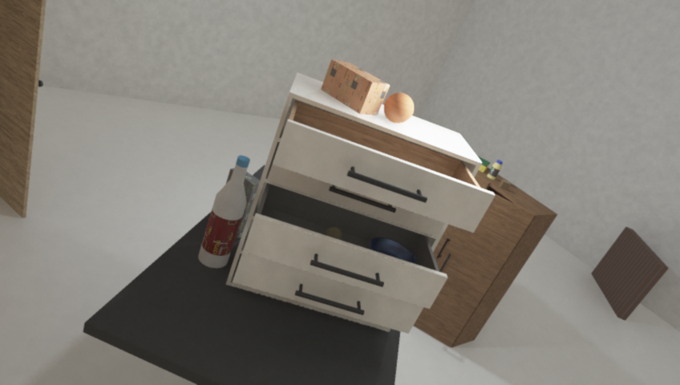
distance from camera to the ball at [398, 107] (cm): 98
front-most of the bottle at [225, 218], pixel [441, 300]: bottle at [225, 218]
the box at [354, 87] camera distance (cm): 98
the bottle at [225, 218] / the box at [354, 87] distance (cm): 44
